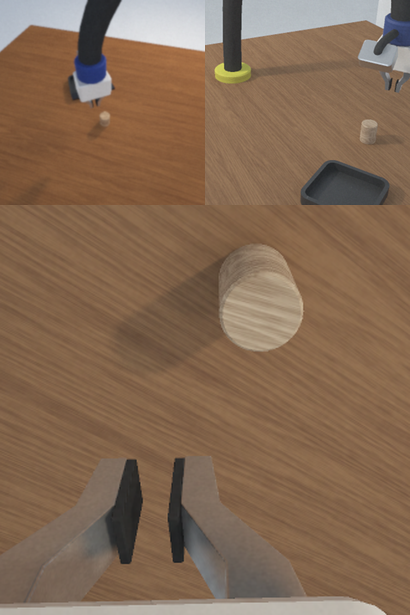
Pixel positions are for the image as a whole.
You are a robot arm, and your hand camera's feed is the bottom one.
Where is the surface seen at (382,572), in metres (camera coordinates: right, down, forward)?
(0.125, 0.115, 0.318)

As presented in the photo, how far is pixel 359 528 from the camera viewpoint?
11.53 inches

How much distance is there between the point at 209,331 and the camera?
8.58 inches

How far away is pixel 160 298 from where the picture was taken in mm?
210

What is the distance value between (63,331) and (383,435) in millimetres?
176

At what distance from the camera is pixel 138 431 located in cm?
25.2

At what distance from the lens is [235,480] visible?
27.1 centimetres

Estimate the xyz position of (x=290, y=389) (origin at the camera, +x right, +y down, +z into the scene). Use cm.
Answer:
(4.4, -1.0, 23.5)

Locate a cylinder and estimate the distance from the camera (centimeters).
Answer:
[259, 298], 16.7 centimeters

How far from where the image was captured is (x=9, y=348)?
225 millimetres

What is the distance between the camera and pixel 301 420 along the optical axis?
0.807ft

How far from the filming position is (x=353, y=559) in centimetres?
31.0
